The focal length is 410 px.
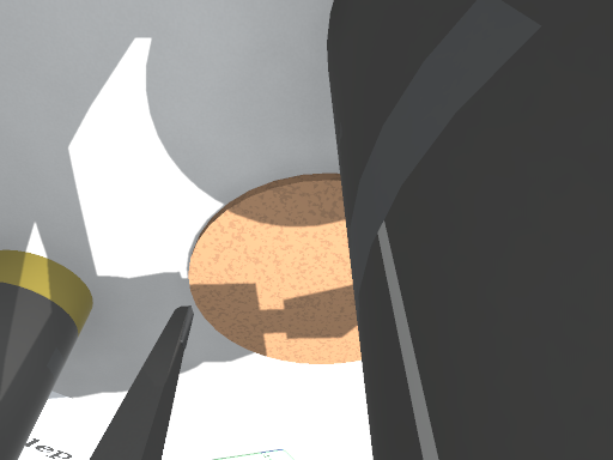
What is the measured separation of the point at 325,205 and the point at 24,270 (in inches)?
4.30

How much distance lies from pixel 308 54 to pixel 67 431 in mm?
267

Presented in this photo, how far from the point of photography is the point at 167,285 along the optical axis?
0.16 meters

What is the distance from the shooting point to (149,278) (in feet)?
0.53

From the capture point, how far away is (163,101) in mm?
113

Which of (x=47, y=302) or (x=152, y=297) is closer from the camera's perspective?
(x=47, y=302)

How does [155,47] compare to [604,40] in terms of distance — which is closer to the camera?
[604,40]

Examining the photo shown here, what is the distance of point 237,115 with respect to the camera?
0.381 feet

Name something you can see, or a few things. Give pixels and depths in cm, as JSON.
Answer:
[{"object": "can", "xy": [479, 223], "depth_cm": 2.2}, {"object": "coaster", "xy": [280, 272], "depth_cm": 15.3}]

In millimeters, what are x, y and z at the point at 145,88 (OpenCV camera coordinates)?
(-44, -38, 111)

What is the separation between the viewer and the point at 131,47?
0.342 ft

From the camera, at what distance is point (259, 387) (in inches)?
8.49

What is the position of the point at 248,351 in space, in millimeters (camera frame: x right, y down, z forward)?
(-27, 57, 194)

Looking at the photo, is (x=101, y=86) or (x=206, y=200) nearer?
(x=101, y=86)

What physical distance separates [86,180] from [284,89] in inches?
2.77

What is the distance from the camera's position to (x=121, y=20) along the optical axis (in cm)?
10.0

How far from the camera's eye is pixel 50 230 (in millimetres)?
144

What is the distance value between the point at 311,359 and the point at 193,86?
0.433 feet
